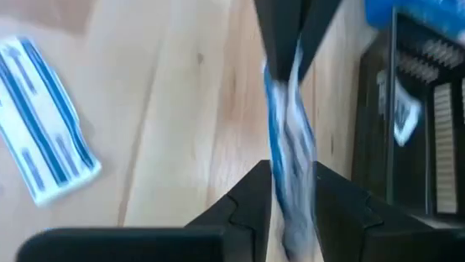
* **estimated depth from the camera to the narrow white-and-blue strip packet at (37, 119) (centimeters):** 14.6
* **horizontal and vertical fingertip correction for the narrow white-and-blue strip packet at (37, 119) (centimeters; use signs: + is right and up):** -13.3, 0.7
